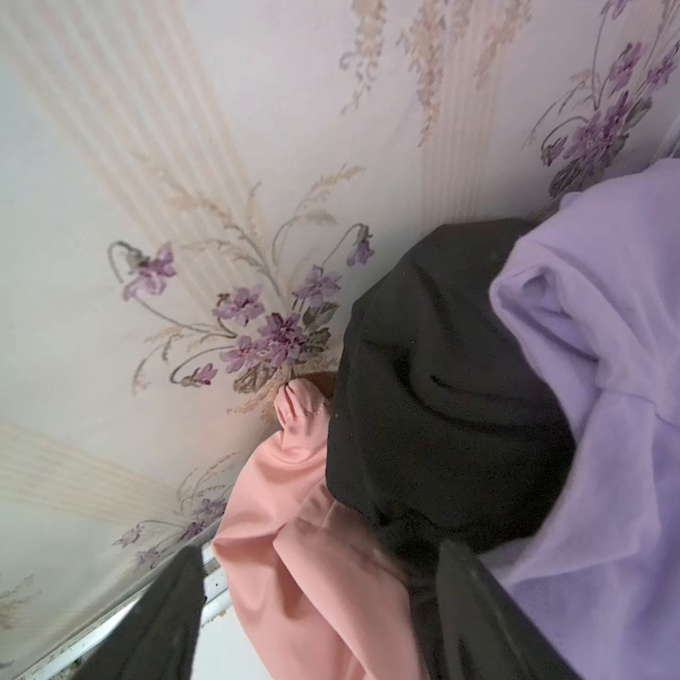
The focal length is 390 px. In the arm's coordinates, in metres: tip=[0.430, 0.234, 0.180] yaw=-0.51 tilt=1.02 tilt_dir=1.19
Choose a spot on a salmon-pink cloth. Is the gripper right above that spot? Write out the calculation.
Salmon-pink cloth: at (317, 590)
Spot straight below the gripper: (361, 581)
Offset right in the picture ≈ -0.020 m
Offset up in the picture ≈ -0.002 m
Picture right, in the arm's axes = (cos(yaw), sin(yaw)) = (cos(-0.51), sin(-0.51)) = (0.873, -0.488)
Picture up, in the arm's axes = (-sin(yaw), cos(yaw)) = (0.488, 0.873)
Move = offset right * picture right + offset up * picture up = -0.020 * (0.873, -0.488) + (-0.002) * (0.488, 0.873) = (-0.018, 0.008) m
New position = tip + move = (0.430, 0.234) + (-0.018, 0.008) = (0.412, 0.242) m
Distance to move = sqrt((-0.018)^2 + 0.008^2) = 0.01970 m
Lined up (within 0.02 m)? 0.01970 < 0.02, so yes
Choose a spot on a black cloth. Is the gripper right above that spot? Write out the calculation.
Black cloth: at (449, 434)
Spot straight below the gripper: (361, 581)
Offset right in the picture ≈ 0.040 m
Offset up in the picture ≈ 0.044 m
Picture right, in the arm's axes = (cos(yaw), sin(yaw)) = (cos(-0.51), sin(-0.51)) = (0.873, -0.488)
Picture up, in the arm's axes = (-sin(yaw), cos(yaw)) = (0.488, 0.873)
Move = offset right * picture right + offset up * picture up = 0.040 * (0.873, -0.488) + 0.044 * (0.488, 0.873) = (0.056, 0.019) m
New position = tip + move = (0.430, 0.234) + (0.056, 0.019) = (0.486, 0.253) m
Distance to move = sqrt(0.056^2 + 0.019^2) = 0.059 m
Lined up (within 0.02 m)? 0.059 >= 0.02, so no
